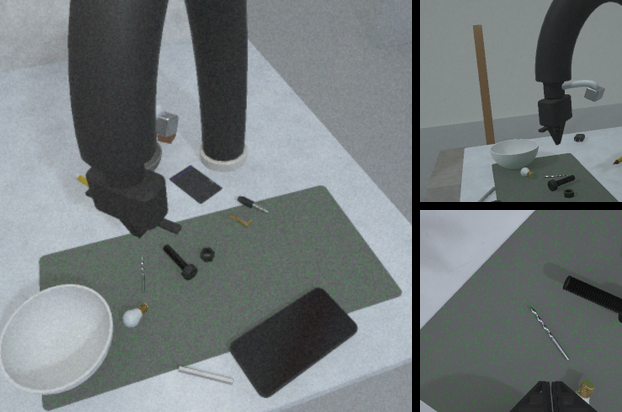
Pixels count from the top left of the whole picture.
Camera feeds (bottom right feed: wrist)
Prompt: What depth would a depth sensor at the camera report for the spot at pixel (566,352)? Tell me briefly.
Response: The depth is 21.2 cm.

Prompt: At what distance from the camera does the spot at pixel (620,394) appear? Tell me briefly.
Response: Somewhere near 22.5 cm.

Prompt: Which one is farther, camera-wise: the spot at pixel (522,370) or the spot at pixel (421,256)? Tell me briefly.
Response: The spot at pixel (522,370) is more distant.

